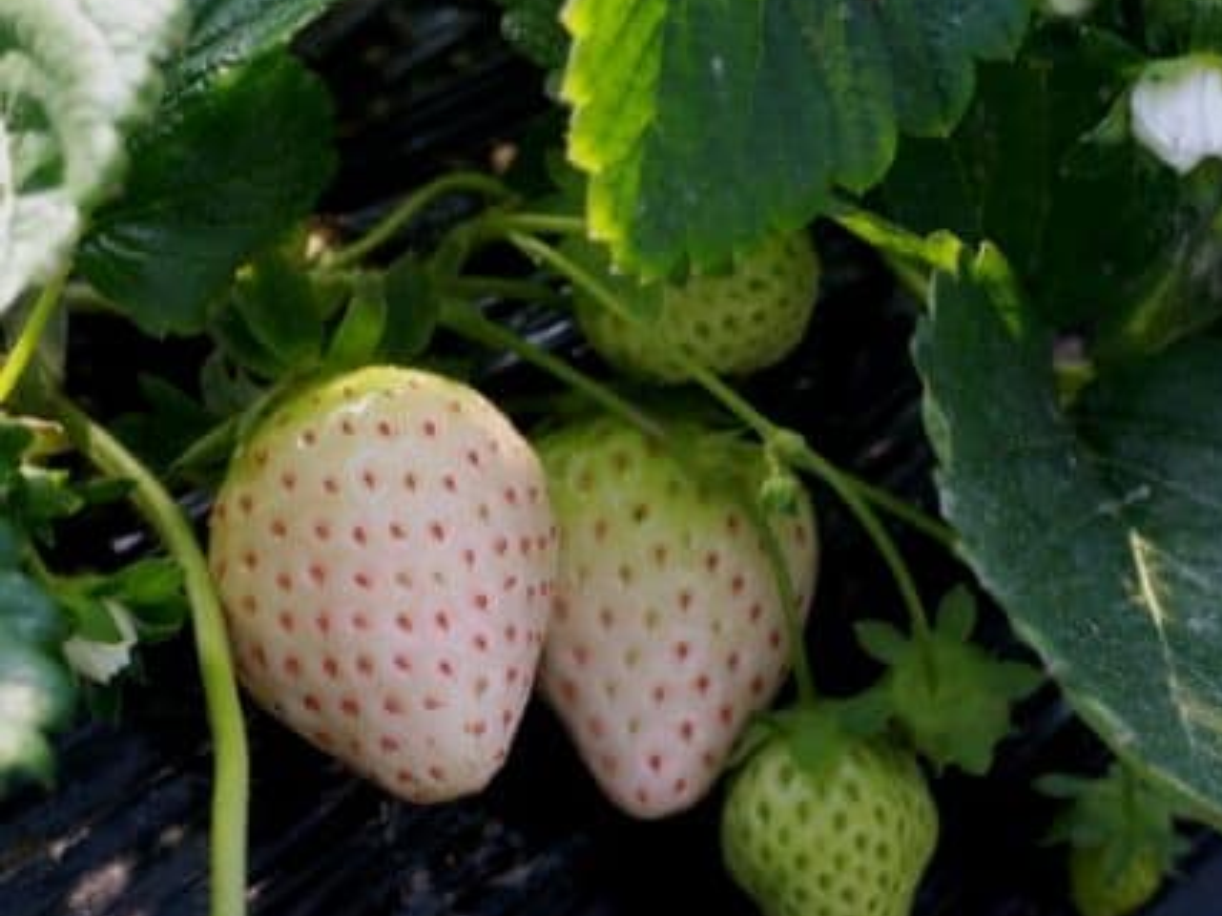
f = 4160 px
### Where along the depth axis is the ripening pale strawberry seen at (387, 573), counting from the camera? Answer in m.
0.389 m

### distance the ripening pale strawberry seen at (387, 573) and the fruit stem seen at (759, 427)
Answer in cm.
4.1 cm

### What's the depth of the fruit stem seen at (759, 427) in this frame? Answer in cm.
40.6 cm

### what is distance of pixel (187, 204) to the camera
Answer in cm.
40.1 cm

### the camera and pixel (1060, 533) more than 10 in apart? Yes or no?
Yes

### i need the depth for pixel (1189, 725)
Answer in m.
0.392 m

